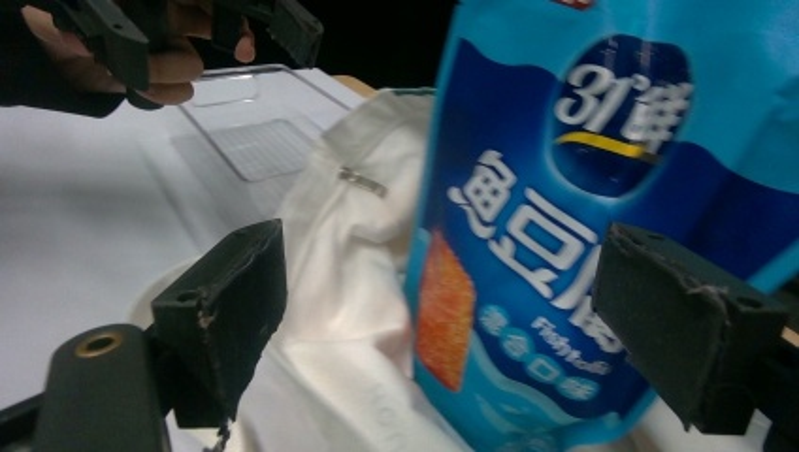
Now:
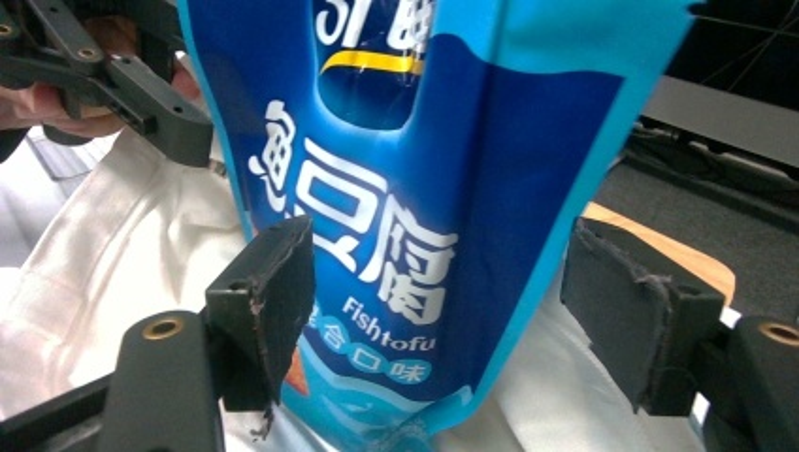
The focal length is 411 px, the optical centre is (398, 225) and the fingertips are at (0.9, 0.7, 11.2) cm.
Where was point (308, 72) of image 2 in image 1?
[538, 138]
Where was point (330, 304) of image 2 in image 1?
[519, 319]
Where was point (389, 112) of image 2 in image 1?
[610, 183]
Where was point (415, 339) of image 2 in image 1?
[597, 363]
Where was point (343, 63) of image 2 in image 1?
[581, 141]
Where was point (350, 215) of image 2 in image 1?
[554, 254]
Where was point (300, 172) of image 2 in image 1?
[515, 212]
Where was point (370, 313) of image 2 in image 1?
[562, 333]
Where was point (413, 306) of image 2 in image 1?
[608, 334]
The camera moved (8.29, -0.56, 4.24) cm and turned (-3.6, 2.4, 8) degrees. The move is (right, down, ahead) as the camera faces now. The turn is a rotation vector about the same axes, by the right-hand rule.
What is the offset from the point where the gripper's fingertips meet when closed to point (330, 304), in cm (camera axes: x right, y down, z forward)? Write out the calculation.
Same point in image 1: (519, 319)
Lens distortion: small
With the camera's turn undone = (519, 319) rotated by (3.6, -2.4, -8) degrees = (509, 275)
Parallax in x = 509 - 330 = 179 px
Pixels from centre = 509 - 398 = 111 px
Depth = (focal length × move right - pixels from centre × move ahead) / parallax = (411 × 8.29 - 111 × 4.24) / 179 = (3407.19 - 470.64) / 179 = 2936.55 / 179 = 16.4 cm
Right of the camera = (x - centre x) × depth / focal length = (330 - 398) × 16.4 / 411 = -2.7 cm
Down from the camera = (y - centre y) × depth / focal length = (304 - 225) × 16.4 / 411 = 3.2 cm
From the fingertips = (right, down, depth) - fingertips = (-2.7, 3.2, 16.4) - (0.9, 0.7, 11.2) = (-3.6, 2.5, 5.2) cm
Between the fingers? no
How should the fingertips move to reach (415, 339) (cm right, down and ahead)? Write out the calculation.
Same point in image 1: (597, 363)
Lens distortion: small
With the camera's turn undone = (597, 363) rotated by (3.6, -2.4, -8) degrees = (588, 306)
Parallax in x = 588 - 415 = 173 px
Pixels from centre = 588 - 398 = 190 px
Depth = (focal length × move right - pixels from centre × move ahead) / parallax = (411 × 8.29 - 190 × 4.24) / 173 = (3407.19 - 805.6) / 173 = 2601.59 / 173 = 15.0 cm
Right of the camera = (x - centre x) × depth / focal length = (415 - 398) × 15.0 / 411 = 0.6 cm
Down from the camera = (y - centre y) × depth / focal length = (339 - 225) × 15.0 / 411 = 4.2 cm
From the fingertips = (right, down, depth) - fingertips = (0.6, 4.2, 15.0) - (0.9, 0.7, 11.2) = (-0.3, 3.5, 3.8) cm
Between the fingers? no
